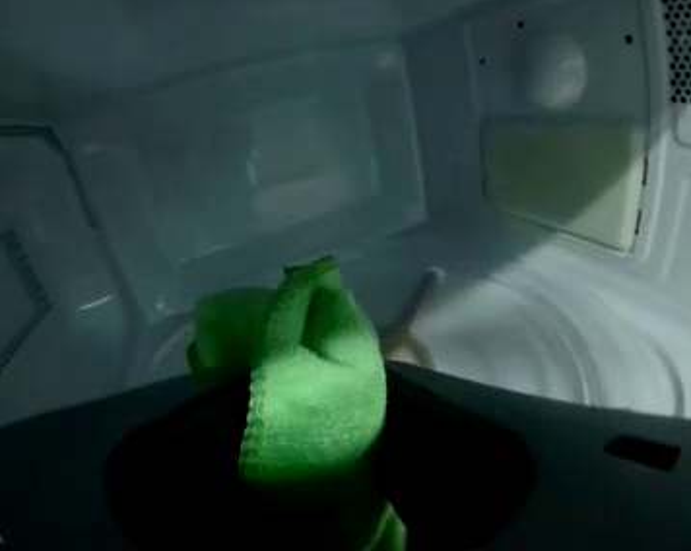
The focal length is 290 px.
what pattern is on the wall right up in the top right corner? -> lots of small dark round holes
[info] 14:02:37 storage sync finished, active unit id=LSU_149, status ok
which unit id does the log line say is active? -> the active unit id is LSU_149.
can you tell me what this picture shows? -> a green cloth is being held inside what looks like the pale, dimly lit interior of a microwave.
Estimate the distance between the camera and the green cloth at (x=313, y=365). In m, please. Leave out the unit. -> 0.087
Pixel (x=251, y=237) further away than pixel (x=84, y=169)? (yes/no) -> yes
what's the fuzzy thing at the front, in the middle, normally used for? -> wiping and cleaning surfaces
